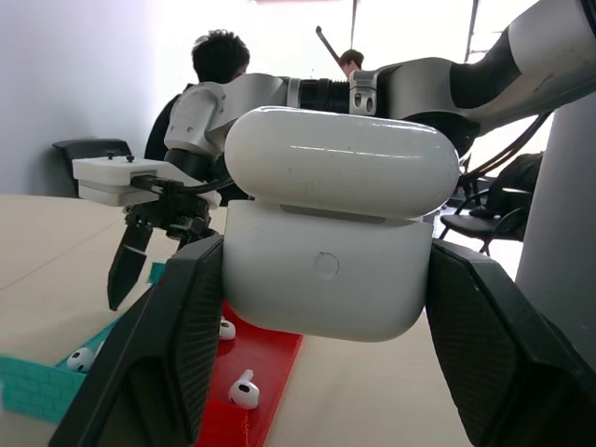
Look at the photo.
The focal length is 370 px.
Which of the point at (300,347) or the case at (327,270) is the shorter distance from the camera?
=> case at (327,270)
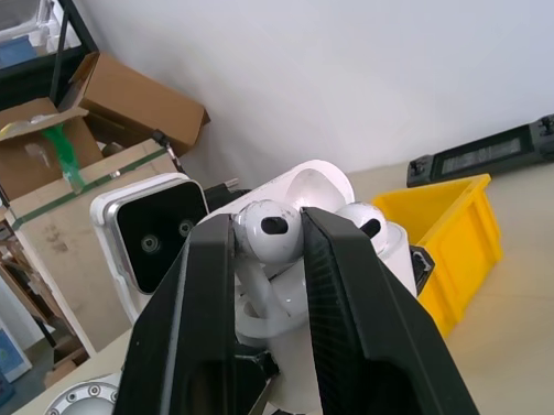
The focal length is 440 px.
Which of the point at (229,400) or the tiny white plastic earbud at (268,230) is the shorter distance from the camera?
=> point at (229,400)
